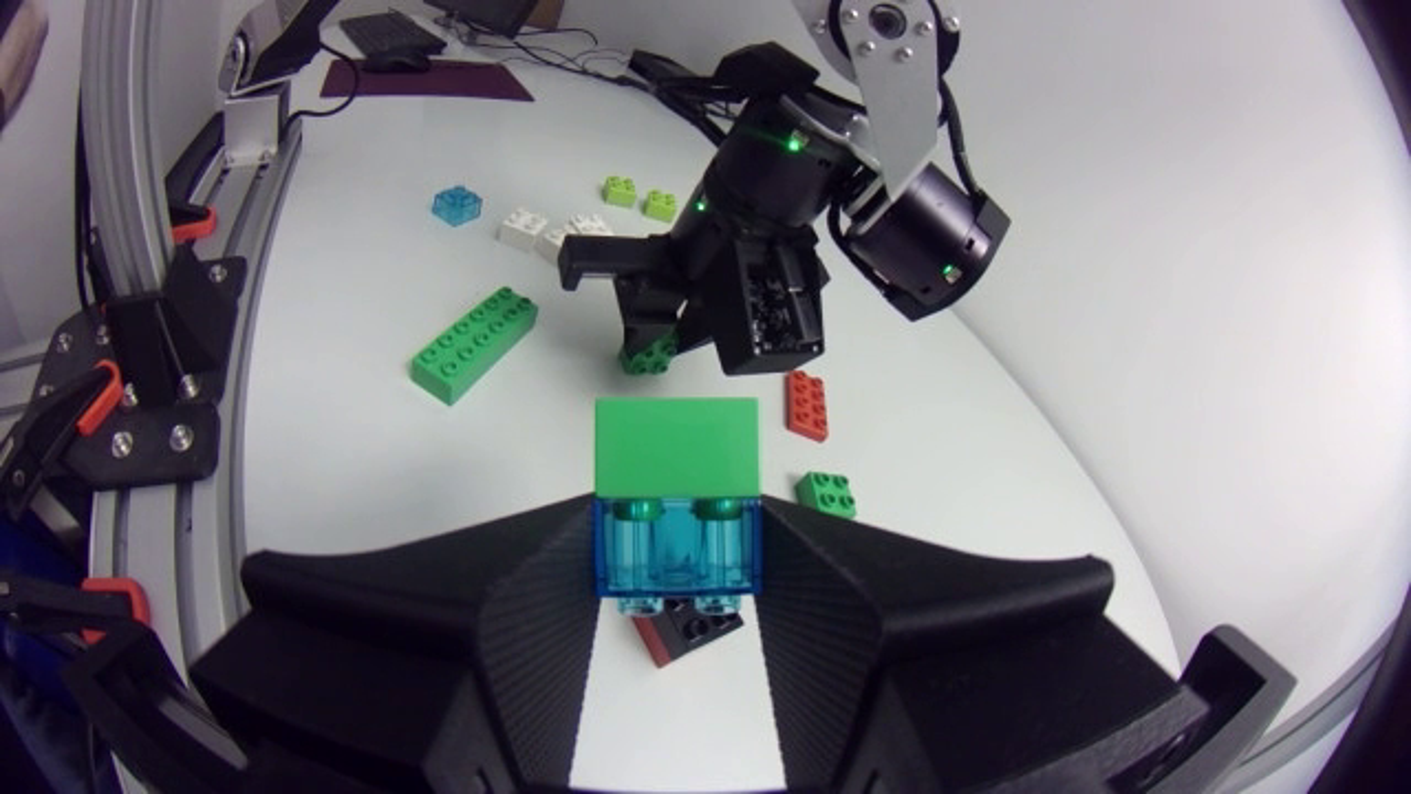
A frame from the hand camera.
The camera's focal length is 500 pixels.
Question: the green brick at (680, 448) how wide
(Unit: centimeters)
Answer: 1.9 cm.

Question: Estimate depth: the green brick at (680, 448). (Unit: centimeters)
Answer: 9.6 cm.

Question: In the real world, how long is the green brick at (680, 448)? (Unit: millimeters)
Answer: 32 mm.

